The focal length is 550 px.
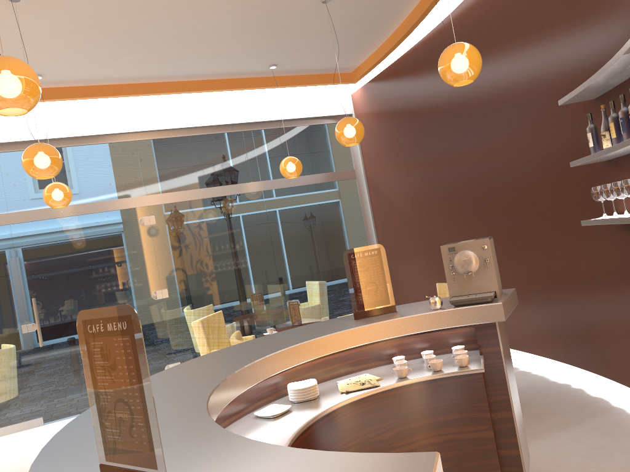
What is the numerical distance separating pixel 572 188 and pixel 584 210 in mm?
218

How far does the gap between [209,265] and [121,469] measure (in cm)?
640

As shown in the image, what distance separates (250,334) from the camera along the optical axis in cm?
771

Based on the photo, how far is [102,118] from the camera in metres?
7.13

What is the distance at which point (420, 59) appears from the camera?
6.67 metres

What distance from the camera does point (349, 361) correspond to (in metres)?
3.08

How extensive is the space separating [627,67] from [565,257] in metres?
2.04

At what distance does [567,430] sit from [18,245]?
6.28 metres

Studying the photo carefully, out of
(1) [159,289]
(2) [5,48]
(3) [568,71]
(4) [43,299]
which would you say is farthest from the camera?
(1) [159,289]

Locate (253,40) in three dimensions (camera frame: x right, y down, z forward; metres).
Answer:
(-0.70, -2.23, 6.22)

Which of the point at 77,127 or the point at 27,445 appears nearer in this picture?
the point at 27,445

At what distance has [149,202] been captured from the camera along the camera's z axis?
734 centimetres

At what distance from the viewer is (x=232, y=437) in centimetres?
146

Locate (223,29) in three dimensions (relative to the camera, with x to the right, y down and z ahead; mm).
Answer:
(-968, -2188, 5783)

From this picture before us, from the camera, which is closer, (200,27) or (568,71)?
(568,71)

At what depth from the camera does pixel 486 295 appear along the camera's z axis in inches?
115

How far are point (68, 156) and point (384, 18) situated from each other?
14.1 ft

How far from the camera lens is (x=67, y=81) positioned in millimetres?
6436

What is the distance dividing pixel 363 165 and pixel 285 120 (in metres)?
1.39

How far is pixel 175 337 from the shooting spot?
732cm

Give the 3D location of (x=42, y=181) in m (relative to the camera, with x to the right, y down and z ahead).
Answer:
(-3.44, -0.69, 6.89)

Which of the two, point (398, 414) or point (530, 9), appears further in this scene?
point (530, 9)

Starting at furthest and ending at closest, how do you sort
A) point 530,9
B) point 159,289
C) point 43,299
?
1. point 159,289
2. point 43,299
3. point 530,9
